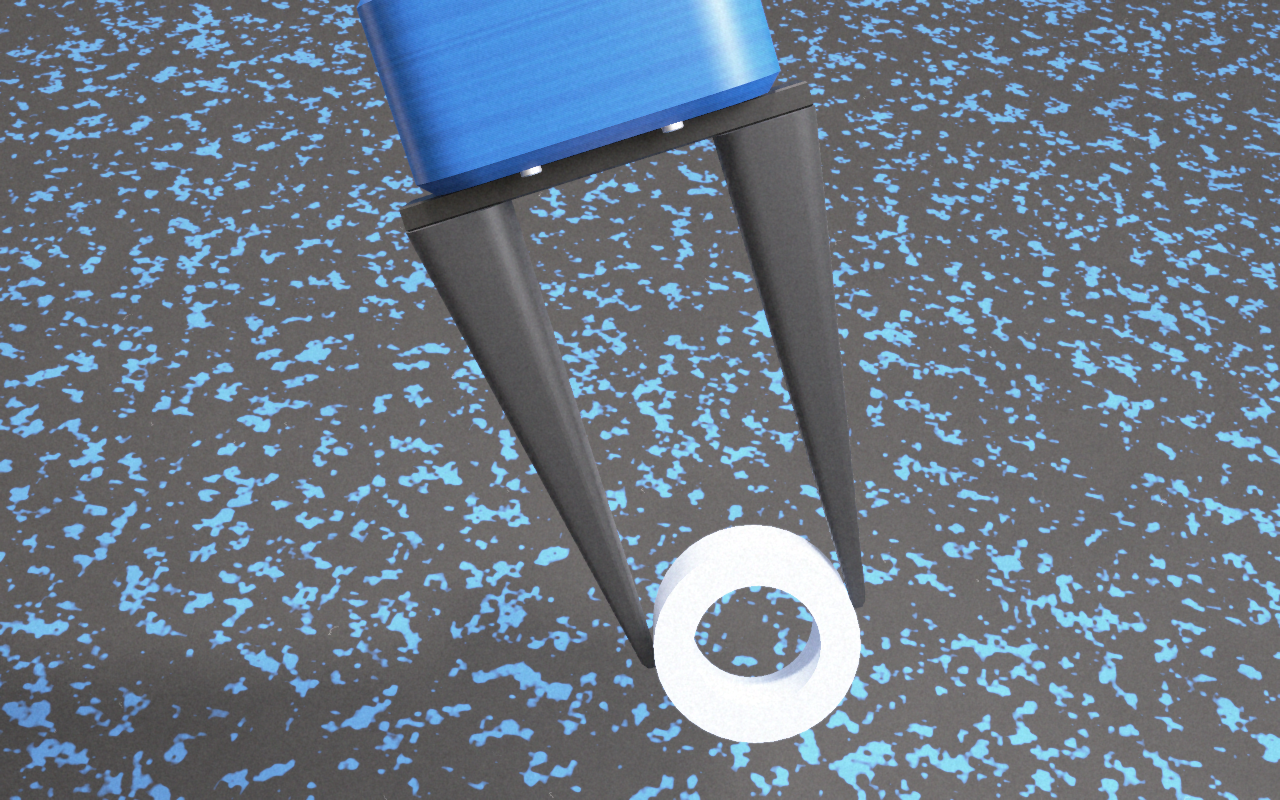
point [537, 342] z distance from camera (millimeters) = 372
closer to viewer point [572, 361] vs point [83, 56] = point [572, 361]
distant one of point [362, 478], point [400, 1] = point [362, 478]
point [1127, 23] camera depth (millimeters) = 1224
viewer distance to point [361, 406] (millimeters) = 822
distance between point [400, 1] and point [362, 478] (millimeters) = 459
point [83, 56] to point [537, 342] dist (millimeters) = 832
